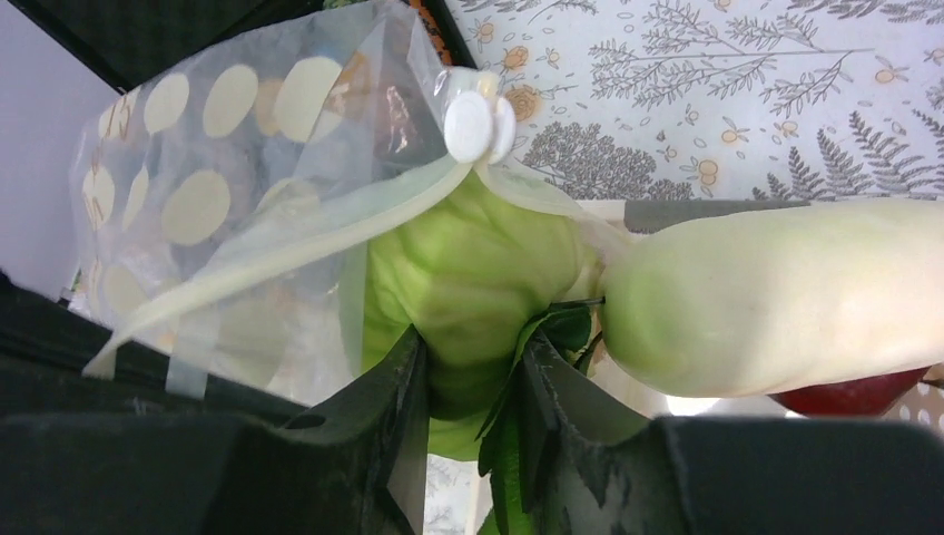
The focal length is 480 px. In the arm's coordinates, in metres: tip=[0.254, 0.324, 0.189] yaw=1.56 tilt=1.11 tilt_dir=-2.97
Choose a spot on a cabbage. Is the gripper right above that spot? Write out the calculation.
Cabbage: pixel (473, 266)
Going straight down, the gripper lands at: (473, 332)
Gap right in the image ≈ 0.014 m
Gap up in the image ≈ 0.013 m
Image right, in the arm's axes = (cos(yaw), sin(yaw)) = (cos(1.56), sin(1.56)) = (0.011, 1.000)
Image up, in the arm's axes = (-sin(yaw), cos(yaw)) = (-1.000, 0.011)
Move = gap right * image right + gap up * image up = 0.014 * (0.011, 1.000) + 0.013 * (-1.000, 0.011) = (-0.013, 0.014) m
New position = tip + move = (0.254, 0.324) + (-0.013, 0.014) = (0.241, 0.338) m
Length of the move = sqrt((-0.013)^2 + 0.014^2) = 0.019 m
Lined up (within 0.02 m)? 0.019 < 0.02, so yes
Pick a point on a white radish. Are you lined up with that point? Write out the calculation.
White radish: pixel (768, 301)
Going straight down, the gripper lands at: (473, 332)
Gap right in the image ≈ 0.081 m
Gap up in the image ≈ 0.005 m
Image right, in the arm's axes = (cos(yaw), sin(yaw)) = (cos(1.56), sin(1.56)) = (0.011, 1.000)
Image up, in the arm's axes = (-sin(yaw), cos(yaw)) = (-1.000, 0.011)
Move = gap right * image right + gap up * image up = 0.081 * (0.011, 1.000) + 0.005 * (-1.000, 0.011) = (-0.004, 0.081) m
New position = tip + move = (0.254, 0.324) + (-0.004, 0.081) = (0.250, 0.405) m
Length of the move = sqrt((-0.004)^2 + 0.081^2) = 0.081 m
Lined up (within 0.02 m)? 0.081 >= 0.02, so no
